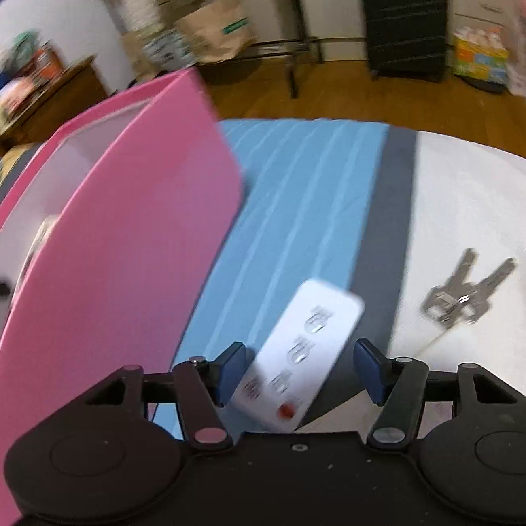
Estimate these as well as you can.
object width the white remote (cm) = 4.1
